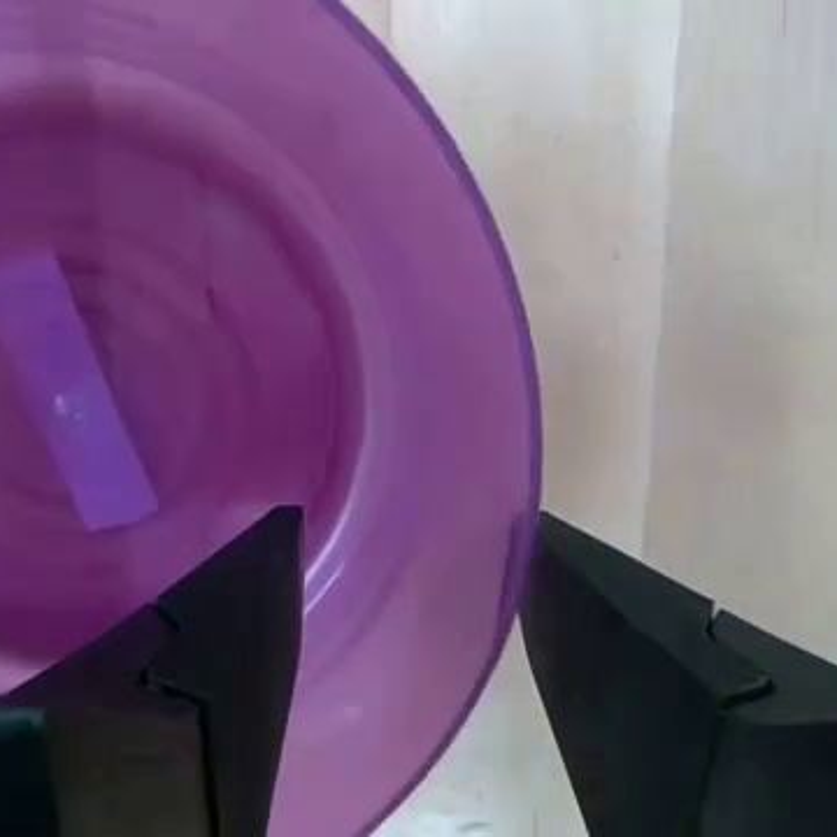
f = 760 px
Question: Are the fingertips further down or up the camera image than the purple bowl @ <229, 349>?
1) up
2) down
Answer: 2

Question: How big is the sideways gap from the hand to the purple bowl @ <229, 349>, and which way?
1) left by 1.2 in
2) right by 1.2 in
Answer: 1

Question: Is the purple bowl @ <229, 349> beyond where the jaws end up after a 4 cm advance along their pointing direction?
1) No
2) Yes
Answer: 1

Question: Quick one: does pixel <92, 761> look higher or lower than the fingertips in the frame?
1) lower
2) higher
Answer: 1

